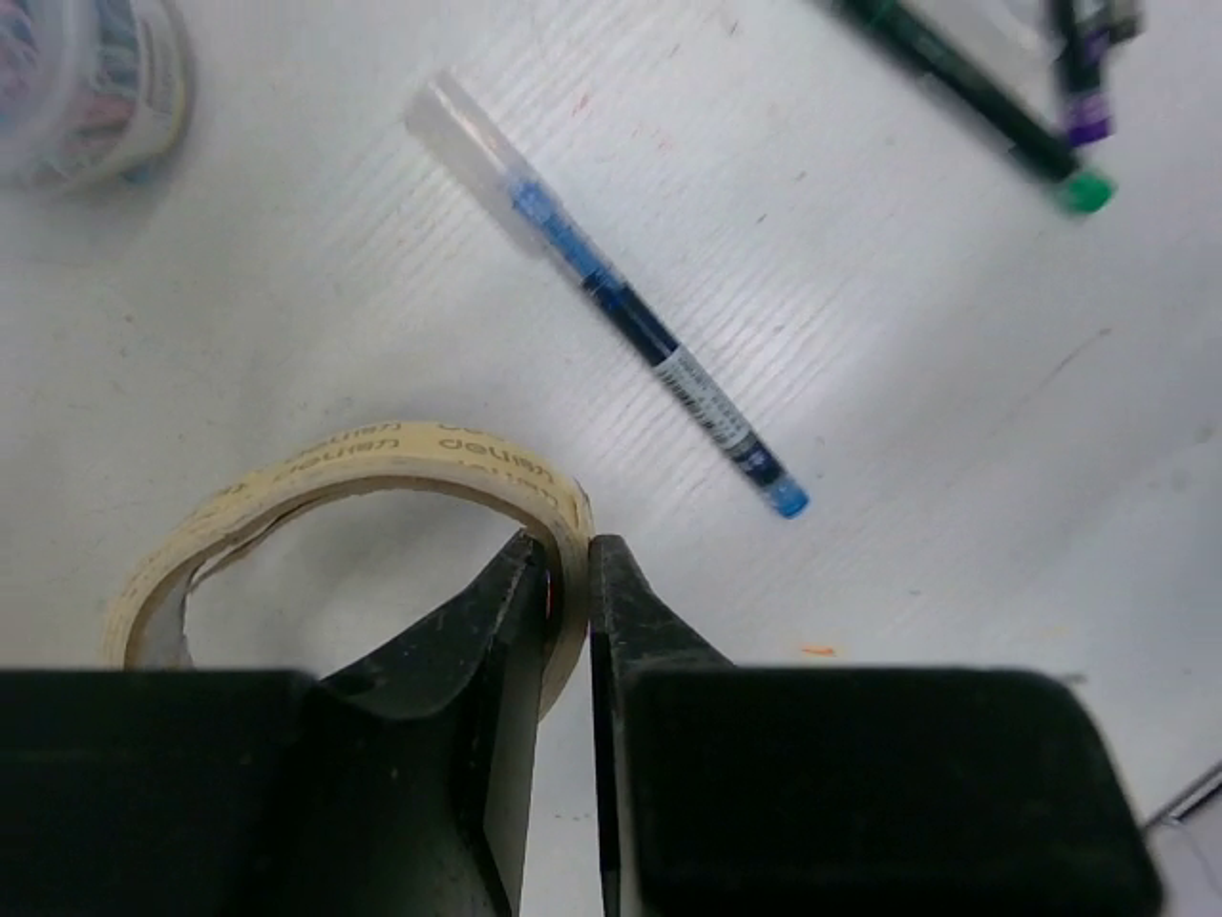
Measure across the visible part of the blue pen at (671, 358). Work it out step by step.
True span ≈ 14.3 cm
Endpoints: (421, 92), (807, 502)
Apparent span = √((807 − 421)² + (502 − 92)²) = 563 px
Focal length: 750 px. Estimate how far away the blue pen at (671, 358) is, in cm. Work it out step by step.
Distance = focal length × true span / apparent span = 750 × 14.3 / 563 = 19.0 cm
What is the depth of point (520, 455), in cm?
14.3
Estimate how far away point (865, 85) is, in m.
0.18
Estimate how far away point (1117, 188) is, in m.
0.20
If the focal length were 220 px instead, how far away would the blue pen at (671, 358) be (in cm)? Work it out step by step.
Distance = focal length × true span / apparent span = 220 × 14.3 / 563 = 5.6 cm
